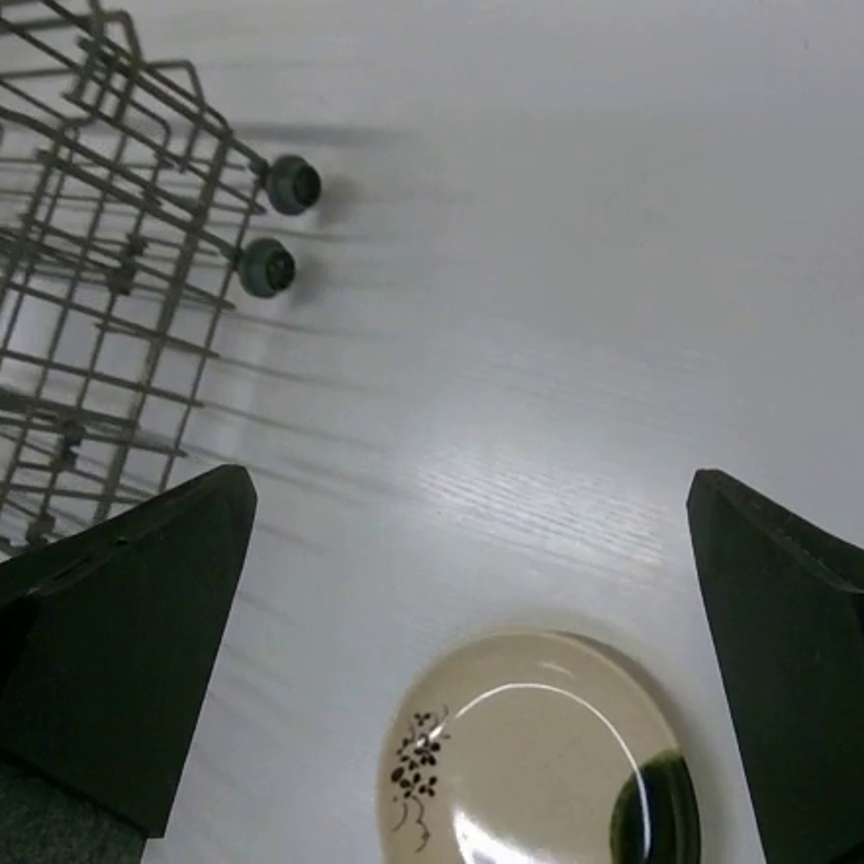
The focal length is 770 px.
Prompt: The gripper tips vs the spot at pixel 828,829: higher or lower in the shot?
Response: higher

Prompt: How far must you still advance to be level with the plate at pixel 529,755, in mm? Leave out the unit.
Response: 15

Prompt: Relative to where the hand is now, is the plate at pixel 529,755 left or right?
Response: right

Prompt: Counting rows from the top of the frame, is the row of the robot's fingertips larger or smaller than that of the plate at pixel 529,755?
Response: smaller

